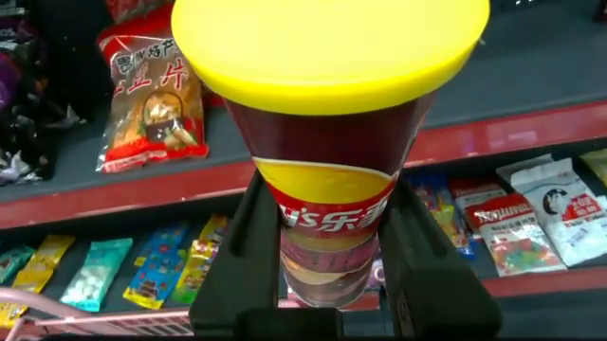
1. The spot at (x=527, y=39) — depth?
46.2cm.
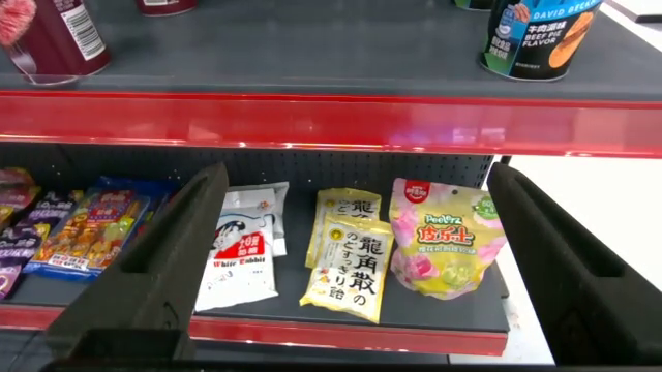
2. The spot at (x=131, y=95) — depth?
24.7cm.
